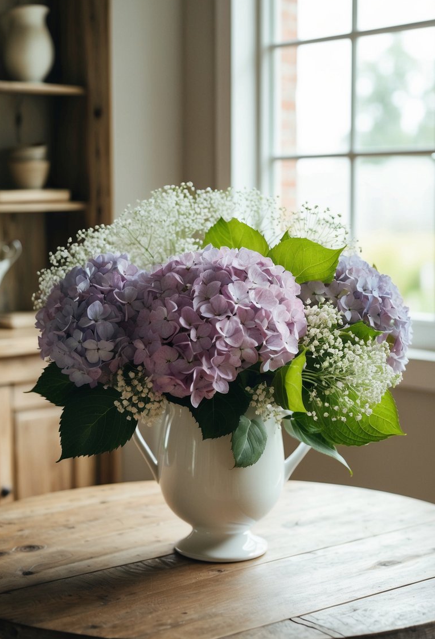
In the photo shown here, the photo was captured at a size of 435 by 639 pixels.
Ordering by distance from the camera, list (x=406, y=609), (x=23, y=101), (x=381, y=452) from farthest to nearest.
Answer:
(x=23, y=101) > (x=381, y=452) > (x=406, y=609)

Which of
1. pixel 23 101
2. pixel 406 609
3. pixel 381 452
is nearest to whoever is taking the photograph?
pixel 406 609

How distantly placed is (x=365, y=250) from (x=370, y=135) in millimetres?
369

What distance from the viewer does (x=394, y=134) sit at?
2.58 m

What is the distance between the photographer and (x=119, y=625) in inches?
43.8

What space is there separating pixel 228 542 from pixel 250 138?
6.06 feet

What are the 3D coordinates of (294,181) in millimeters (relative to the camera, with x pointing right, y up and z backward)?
(265, 474, -2901)

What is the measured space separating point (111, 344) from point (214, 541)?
388 mm

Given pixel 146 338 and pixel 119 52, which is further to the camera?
pixel 119 52

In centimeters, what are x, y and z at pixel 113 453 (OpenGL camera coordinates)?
(-36, -46, -288)

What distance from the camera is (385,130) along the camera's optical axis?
2.60 meters

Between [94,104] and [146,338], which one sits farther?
[94,104]

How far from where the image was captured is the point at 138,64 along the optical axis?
2.90 m

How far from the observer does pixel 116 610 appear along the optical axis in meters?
1.17

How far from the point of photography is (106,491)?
1.75 metres

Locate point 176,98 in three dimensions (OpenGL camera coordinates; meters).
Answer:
(-0.15, 0.79, -3.03)

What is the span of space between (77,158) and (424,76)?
1.24 metres

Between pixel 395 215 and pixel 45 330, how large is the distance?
160 cm

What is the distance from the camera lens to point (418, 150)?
8.12 feet

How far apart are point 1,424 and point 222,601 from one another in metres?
1.60

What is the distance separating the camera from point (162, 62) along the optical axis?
9.75 feet

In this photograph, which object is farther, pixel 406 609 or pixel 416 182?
pixel 416 182

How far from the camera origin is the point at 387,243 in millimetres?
2907
